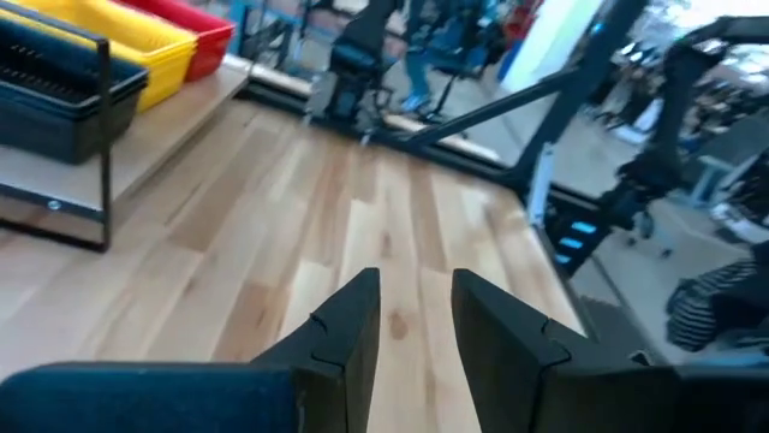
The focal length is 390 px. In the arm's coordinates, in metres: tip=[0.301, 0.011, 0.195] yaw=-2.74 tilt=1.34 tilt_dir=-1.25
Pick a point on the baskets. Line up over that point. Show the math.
Baskets: at (72, 84)
Where the gripper would land: below the picture
Offset right in the picture ≈ -0.293 m
Offset up in the picture ≈ 0.305 m
Picture right, in the arm's axes = (cos(yaw), sin(yaw)) = (cos(-2.74), sin(-2.74)) = (-0.920, -0.391)
Picture up, in the arm's axes = (-sin(yaw), cos(yaw)) = (0.391, -0.920)
Move = offset right × picture right + offset up × picture up = -0.293 × (-0.920, -0.391) + 0.305 × (0.391, -0.920) = (0.389, -0.166) m
New position = tip + move = (0.301, 0.011) + (0.389, -0.166) = (0.690, -0.155) m
Length of the move = √(0.389² + (-0.166)²) = 0.423 m
Lined up to begin with (within 0.02 m)? 0.423 ≥ 0.02, so no
